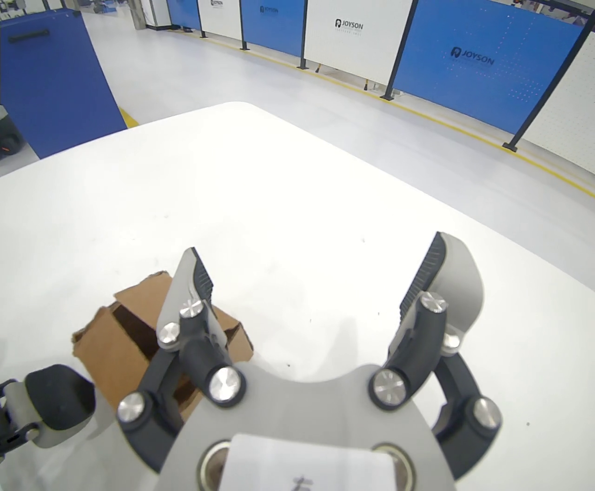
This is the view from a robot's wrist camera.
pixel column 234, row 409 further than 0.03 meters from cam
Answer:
Yes.
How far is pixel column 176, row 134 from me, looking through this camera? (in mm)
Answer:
454
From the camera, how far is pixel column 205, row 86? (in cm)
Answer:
252.4
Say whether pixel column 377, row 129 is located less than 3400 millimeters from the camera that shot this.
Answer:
Yes.
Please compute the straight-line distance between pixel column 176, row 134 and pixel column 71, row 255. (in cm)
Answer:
31.5
